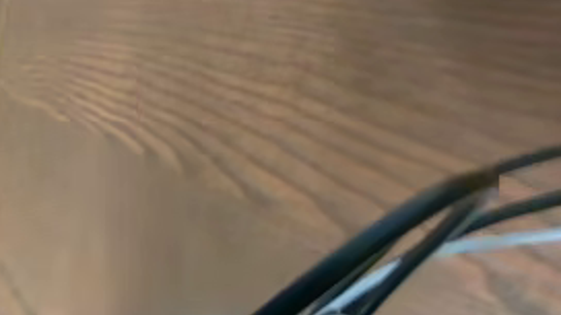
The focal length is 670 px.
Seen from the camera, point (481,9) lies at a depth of 30.5 cm.
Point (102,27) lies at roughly 61.1 cm from the camera.
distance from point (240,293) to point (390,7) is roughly 17.8 cm
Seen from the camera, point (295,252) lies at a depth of 36.3 cm.
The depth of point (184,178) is 46.0 cm.
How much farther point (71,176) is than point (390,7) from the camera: 26.9 cm.
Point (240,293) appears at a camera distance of 39.2 cm.
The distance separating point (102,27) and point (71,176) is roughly 14.0 cm.
